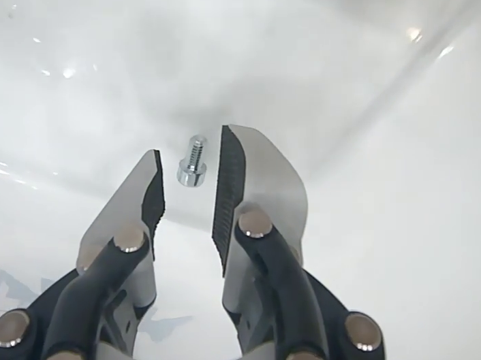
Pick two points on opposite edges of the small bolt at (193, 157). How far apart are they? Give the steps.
Actual size ≈ 2.4 cm
Opposite edges: (188, 186), (198, 136)
Apparent size = √((198 − 188)² + (186 − 136)²) = 51 px
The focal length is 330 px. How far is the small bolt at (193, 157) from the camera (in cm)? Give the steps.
Distance from the camera = focal length × actual size ÷ apparent size = 330 × 2.4 ÷ 51 = 15.5 cm
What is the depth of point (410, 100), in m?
0.132
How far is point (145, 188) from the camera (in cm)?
10.6
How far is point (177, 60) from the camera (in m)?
0.127
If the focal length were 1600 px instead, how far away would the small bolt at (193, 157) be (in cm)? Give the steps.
Distance from the camera = focal length × actual size ÷ apparent size = 1600 × 2.4 ÷ 51 = 75.3 cm
